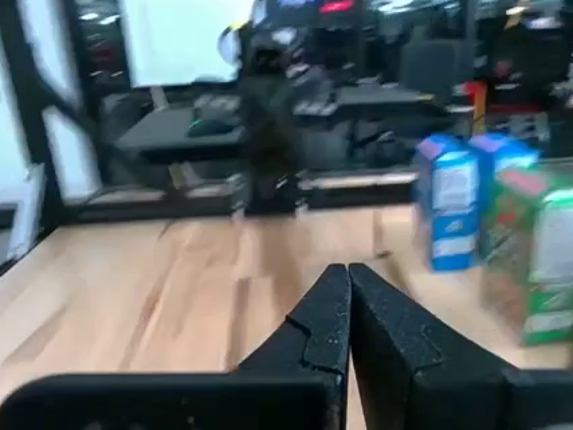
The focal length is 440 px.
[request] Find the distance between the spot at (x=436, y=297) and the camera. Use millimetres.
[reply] 409 mm
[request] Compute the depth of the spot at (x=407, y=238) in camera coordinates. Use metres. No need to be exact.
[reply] 0.53 m
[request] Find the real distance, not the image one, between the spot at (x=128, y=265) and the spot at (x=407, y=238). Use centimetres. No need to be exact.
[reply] 38 cm
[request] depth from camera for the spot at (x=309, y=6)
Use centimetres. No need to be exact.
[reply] 116 cm
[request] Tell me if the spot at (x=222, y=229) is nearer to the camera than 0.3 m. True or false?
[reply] False
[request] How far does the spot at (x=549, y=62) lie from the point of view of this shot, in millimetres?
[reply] 2240 mm
